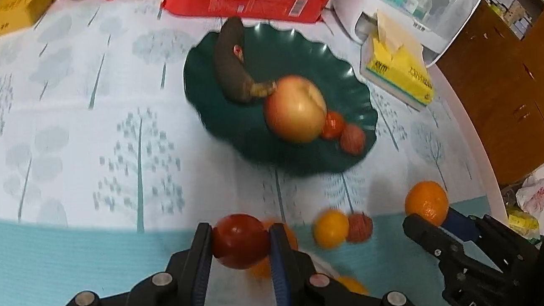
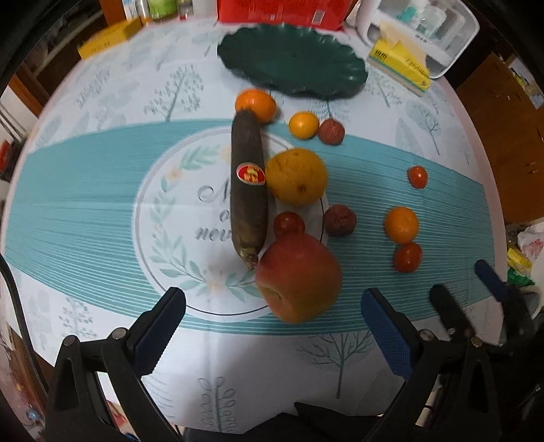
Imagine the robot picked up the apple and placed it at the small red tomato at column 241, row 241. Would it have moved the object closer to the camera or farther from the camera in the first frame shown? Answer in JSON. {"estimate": "closer"}
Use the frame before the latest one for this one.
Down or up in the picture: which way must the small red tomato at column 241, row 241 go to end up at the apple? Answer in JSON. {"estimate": "up"}
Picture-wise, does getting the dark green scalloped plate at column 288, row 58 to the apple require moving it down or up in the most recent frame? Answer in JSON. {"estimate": "down"}
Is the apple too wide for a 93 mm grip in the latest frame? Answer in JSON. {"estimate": false}
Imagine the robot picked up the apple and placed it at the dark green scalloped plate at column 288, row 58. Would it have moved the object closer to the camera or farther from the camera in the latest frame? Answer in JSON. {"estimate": "farther"}
